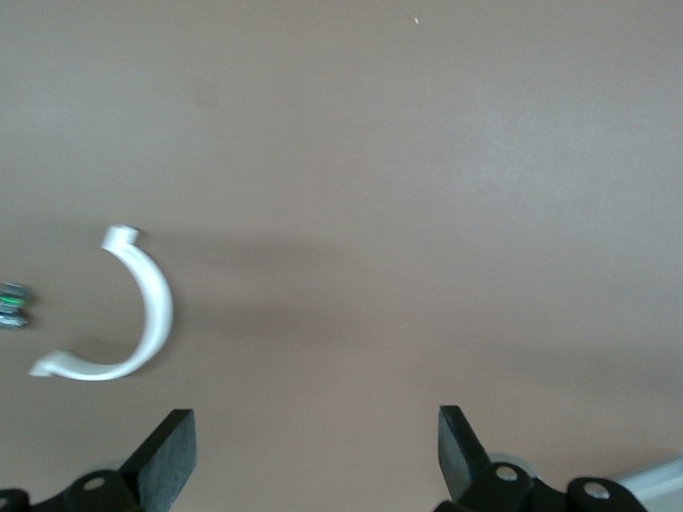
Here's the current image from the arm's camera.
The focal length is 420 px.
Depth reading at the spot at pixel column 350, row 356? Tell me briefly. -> Roughly 17.7 in.
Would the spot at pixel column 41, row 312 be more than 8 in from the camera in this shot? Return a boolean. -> True
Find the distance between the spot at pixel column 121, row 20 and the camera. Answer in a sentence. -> The depth is 15.9 in.
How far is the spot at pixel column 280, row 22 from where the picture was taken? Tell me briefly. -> Estimated at 15.6 in.
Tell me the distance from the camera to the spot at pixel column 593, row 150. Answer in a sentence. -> Its depth is about 15.7 in.
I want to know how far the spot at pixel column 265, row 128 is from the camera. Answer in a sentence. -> That's 16.3 in.
